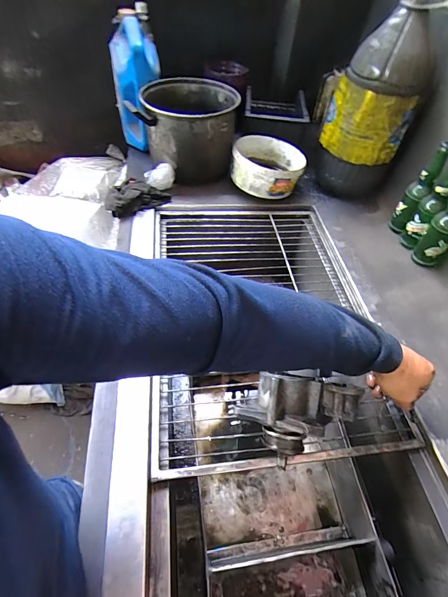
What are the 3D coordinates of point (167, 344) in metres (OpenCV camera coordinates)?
(-0.044, 0.036, 0.238)

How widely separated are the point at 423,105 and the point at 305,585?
3.341 feet

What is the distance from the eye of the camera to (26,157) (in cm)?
128.1

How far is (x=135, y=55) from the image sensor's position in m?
0.803

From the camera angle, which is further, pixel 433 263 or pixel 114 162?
pixel 114 162

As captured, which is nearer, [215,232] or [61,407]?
[215,232]

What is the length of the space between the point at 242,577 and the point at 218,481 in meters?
0.146

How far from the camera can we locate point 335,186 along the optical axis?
0.870 meters

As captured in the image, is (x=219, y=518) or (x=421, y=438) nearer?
(x=421, y=438)

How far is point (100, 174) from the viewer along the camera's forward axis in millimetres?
1171

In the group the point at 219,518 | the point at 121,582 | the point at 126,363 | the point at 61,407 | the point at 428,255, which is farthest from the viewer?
the point at 61,407

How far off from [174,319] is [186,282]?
0.037 meters

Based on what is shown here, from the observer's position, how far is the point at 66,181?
120.2cm

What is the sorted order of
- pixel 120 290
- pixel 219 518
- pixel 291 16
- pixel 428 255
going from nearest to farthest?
1. pixel 120 290
2. pixel 219 518
3. pixel 428 255
4. pixel 291 16

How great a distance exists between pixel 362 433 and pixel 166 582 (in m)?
0.351

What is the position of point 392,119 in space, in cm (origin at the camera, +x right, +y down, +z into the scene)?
(38.4, -40.8, 70.4)

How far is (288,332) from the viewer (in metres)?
0.310

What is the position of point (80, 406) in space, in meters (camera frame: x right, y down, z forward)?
(-0.625, 0.471, 1.343)

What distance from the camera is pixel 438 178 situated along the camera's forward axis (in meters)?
0.677

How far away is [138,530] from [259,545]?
0.266 meters

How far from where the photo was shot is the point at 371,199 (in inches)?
34.88

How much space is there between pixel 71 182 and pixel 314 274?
1008mm

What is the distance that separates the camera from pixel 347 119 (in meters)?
0.745
